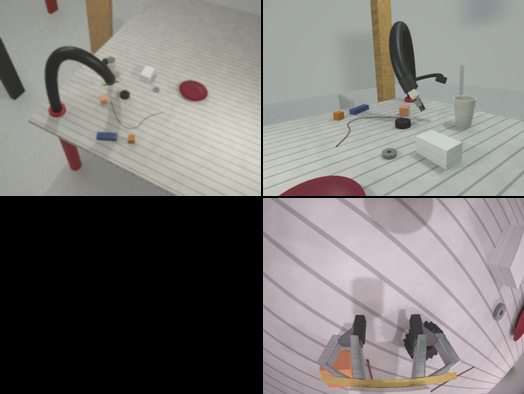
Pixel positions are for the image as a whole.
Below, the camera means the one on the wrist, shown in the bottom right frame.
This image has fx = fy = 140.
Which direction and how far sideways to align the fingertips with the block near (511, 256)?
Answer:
right 18.8 centimeters
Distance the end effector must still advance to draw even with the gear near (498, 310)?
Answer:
4.8 centimeters
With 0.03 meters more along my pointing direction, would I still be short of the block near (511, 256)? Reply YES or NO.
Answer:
YES
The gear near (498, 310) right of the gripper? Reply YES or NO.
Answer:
YES
